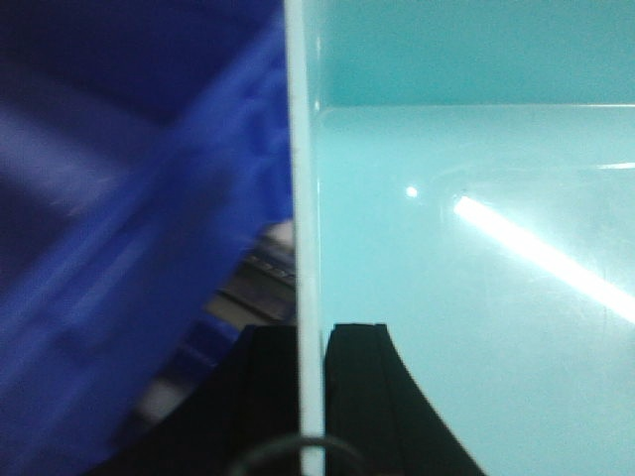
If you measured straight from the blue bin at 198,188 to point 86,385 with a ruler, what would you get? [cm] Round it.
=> 12
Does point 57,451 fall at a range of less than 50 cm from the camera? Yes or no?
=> Yes
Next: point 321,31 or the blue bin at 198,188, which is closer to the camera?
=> point 321,31
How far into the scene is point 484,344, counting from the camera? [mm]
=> 185
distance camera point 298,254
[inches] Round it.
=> 4
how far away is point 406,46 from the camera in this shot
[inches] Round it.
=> 8
